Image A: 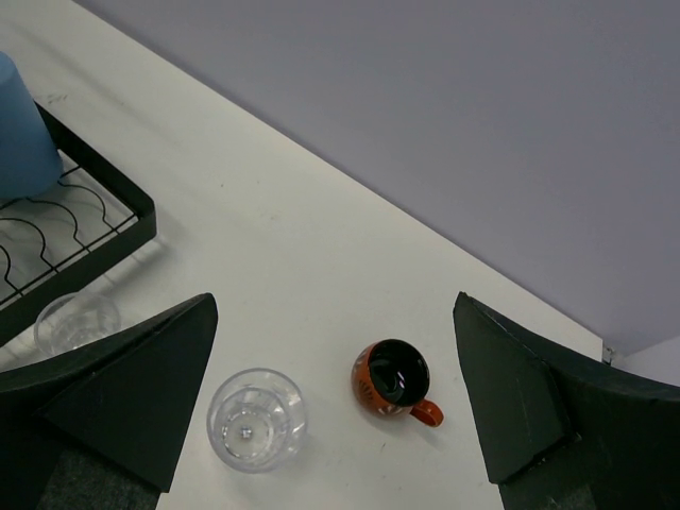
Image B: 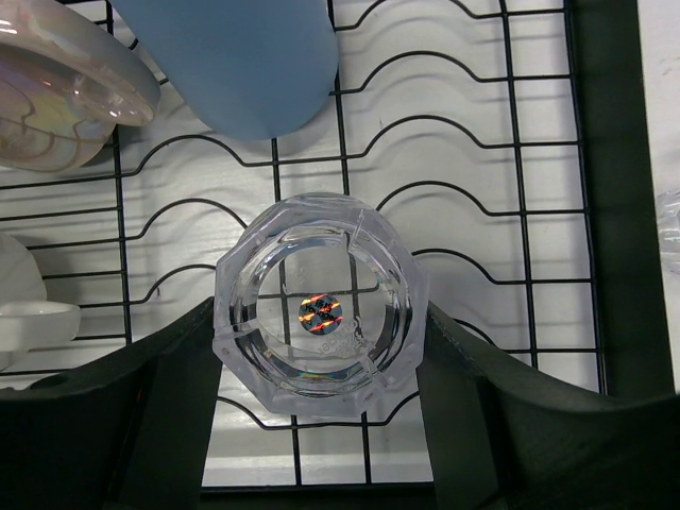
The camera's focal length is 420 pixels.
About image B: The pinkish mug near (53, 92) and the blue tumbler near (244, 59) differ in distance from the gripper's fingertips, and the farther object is the pinkish mug.
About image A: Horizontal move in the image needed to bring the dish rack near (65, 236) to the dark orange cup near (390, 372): right.
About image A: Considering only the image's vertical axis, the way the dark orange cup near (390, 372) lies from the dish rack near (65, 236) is down.
